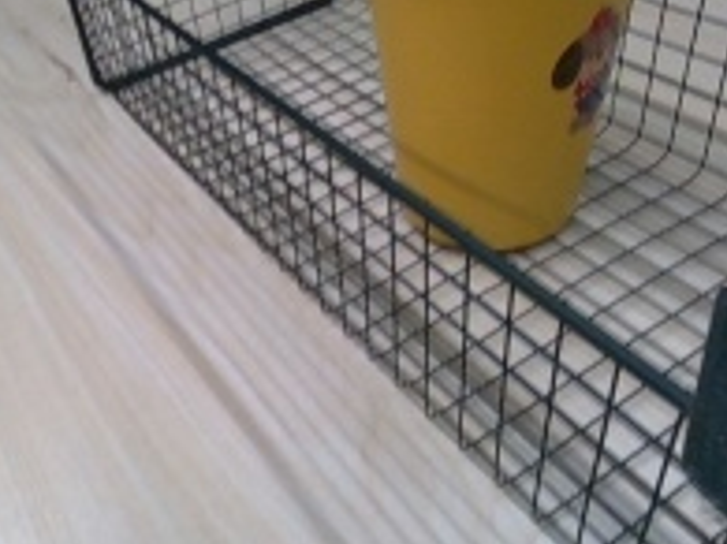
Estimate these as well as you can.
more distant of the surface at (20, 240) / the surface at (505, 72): The surface at (20, 240).
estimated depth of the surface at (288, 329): 26.5 centimeters.
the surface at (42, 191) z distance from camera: 32.8 centimeters.
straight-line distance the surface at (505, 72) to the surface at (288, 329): 10.2 centimeters.
